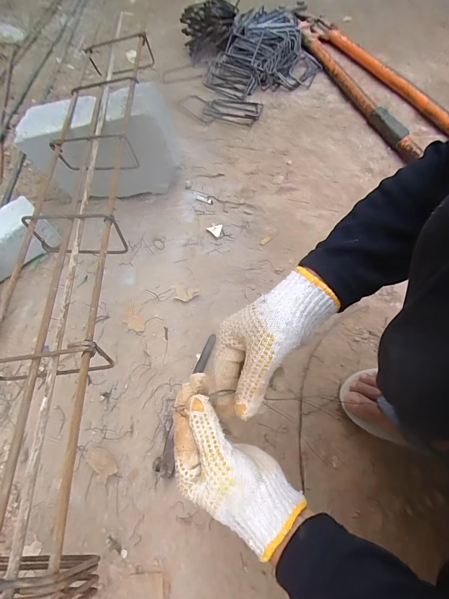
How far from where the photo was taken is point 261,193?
0.706 meters

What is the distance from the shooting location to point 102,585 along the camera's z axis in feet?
1.269

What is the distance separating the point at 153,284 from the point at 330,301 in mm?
418

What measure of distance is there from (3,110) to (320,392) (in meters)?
1.174

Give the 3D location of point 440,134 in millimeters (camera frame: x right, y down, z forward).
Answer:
(492, -374, 713)

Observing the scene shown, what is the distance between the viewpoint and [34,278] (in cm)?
66.5

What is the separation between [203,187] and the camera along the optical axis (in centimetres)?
72.5

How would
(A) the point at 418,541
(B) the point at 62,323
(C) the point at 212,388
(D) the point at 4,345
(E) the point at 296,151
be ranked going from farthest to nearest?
(E) the point at 296,151 → (D) the point at 4,345 → (A) the point at 418,541 → (B) the point at 62,323 → (C) the point at 212,388

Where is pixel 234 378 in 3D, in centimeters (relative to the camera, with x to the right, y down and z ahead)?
(0.9, 7.7, 30.3)

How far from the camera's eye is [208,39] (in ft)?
3.199

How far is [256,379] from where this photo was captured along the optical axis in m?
0.269

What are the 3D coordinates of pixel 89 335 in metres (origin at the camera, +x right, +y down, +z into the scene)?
(-0.147, 0.039, 0.343)

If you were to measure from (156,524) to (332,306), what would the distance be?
1.212ft

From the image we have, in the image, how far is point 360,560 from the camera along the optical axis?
9.09 inches

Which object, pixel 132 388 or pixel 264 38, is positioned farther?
pixel 264 38

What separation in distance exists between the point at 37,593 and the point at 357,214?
398mm

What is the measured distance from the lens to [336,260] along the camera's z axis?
27.3cm

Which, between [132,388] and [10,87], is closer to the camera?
[132,388]

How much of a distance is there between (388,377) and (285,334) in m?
0.081

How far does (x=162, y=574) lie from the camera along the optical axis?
39.4 centimetres

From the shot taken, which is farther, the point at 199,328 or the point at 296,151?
the point at 296,151

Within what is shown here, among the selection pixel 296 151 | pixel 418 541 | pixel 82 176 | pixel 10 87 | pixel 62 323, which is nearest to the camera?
pixel 62 323

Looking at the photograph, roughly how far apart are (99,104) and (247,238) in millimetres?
377
